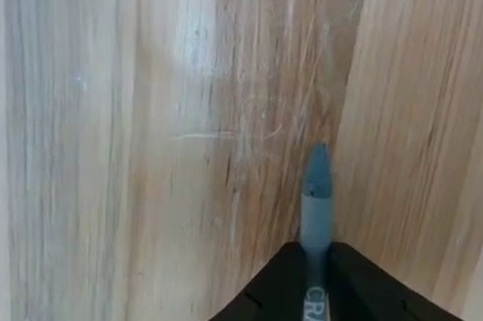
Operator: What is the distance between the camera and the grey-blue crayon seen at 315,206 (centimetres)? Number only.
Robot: 10.1
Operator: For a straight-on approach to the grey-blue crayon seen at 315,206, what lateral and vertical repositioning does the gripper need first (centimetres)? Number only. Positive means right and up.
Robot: (-0.2, 1.7)
